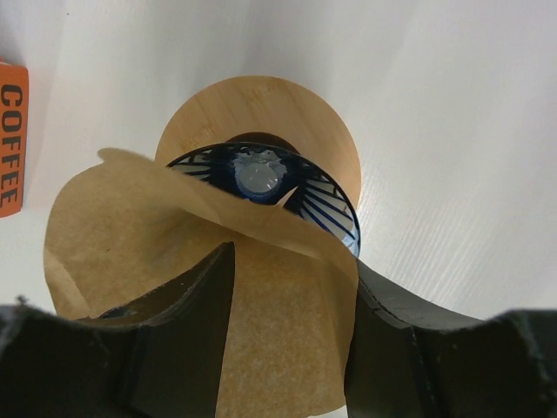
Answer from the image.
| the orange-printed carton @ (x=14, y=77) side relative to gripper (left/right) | Left. |
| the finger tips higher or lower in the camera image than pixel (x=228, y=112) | Lower. |
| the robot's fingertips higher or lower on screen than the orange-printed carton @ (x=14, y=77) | Lower. |
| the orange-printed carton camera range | 27 centimetres. |
